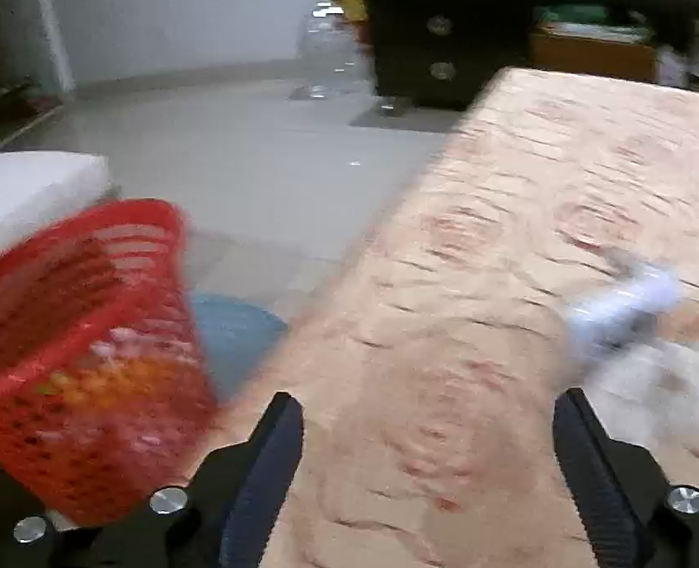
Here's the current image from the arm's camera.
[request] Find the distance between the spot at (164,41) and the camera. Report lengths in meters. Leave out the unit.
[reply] 2.455
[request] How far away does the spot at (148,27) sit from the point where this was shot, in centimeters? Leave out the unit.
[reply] 244.3
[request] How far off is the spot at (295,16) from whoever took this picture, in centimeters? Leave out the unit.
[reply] 200.2
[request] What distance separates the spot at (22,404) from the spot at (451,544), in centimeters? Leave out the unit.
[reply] 19.5
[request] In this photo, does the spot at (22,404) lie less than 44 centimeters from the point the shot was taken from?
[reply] yep
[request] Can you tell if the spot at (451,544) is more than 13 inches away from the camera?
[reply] nope
